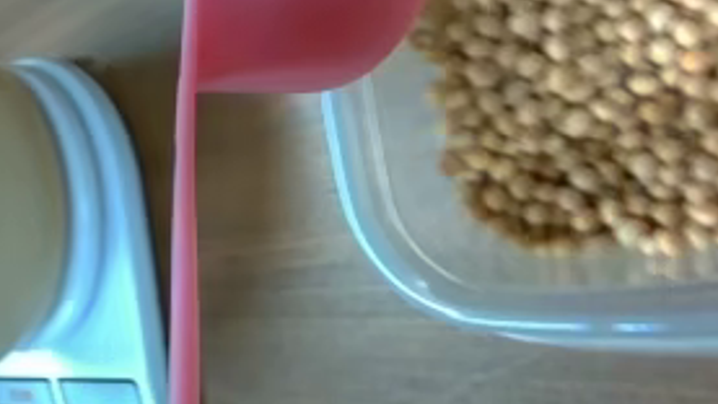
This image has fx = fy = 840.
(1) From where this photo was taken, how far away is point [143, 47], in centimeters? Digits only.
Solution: 37.4
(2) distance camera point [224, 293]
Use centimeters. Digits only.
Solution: 35.2
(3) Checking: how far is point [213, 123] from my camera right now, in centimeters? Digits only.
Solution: 34.8
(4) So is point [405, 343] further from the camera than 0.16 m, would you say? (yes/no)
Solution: Yes
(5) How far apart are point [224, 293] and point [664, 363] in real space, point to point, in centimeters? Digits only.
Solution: 17.3
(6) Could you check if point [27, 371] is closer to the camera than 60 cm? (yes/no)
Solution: Yes
